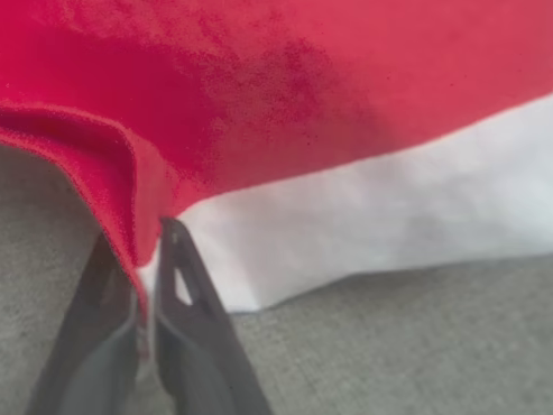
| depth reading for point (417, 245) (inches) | 4 |
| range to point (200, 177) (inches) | 4 |
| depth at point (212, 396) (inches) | 3 |
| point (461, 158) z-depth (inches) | 4 |
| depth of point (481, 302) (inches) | 6 |
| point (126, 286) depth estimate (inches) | 3 |
